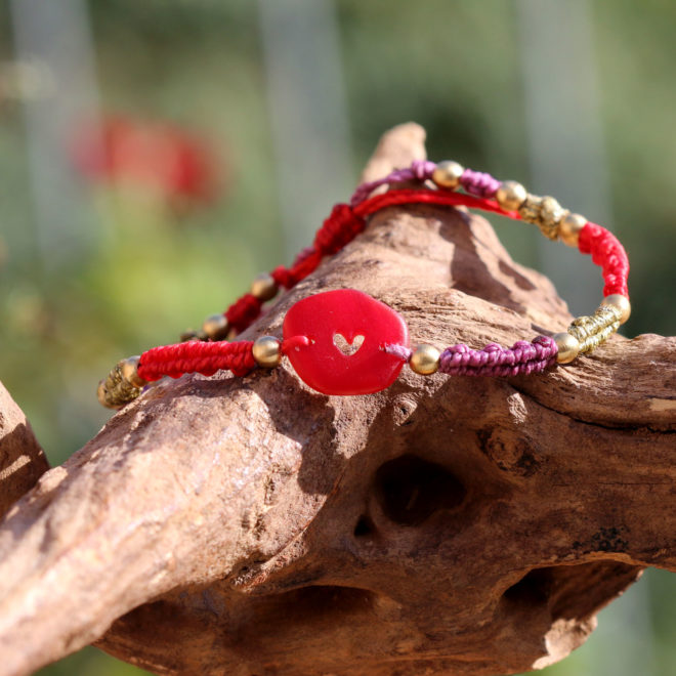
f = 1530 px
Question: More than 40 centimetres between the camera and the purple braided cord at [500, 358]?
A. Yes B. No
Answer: B

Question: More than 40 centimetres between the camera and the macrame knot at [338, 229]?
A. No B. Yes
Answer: A

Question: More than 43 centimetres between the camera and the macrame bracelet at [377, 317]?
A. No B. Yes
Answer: A

